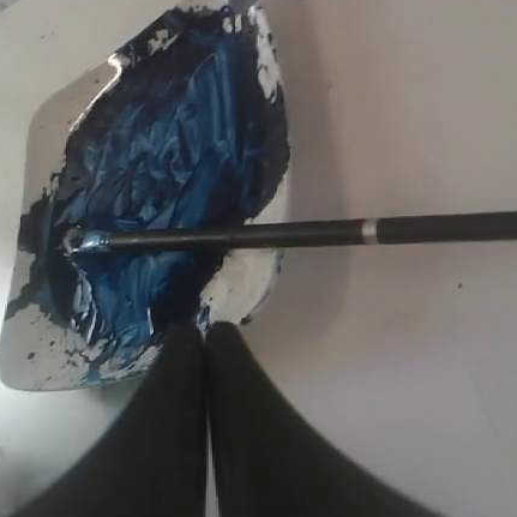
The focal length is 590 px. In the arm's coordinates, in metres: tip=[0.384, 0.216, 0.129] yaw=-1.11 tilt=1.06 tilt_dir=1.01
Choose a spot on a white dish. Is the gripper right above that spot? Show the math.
White dish: at (31, 352)
Spot straight below the gripper: (445, 441)
Offset right in the picture ≈ -0.243 m
Offset up in the picture ≈ 0.068 m
Picture right, in the arm's axes = (cos(yaw), sin(yaw)) = (cos(-1.11), sin(-1.11)) = (0.445, -0.896)
Picture up, in the arm's axes = (-sin(yaw), cos(yaw)) = (0.896, 0.445)
Move = offset right · picture right + offset up · picture up = -0.243 · (0.445, -0.896) + 0.068 · (0.896, 0.445) = (-0.047, 0.248) m
Target = tip + move = (0.384, 0.216) + (-0.047, 0.248) = (0.337, 0.464) m
Length of the move = √((-0.047)² + 0.248²) = 0.252 m
Lined up (within 0.02 m)? 0.252 ≥ 0.02, so no
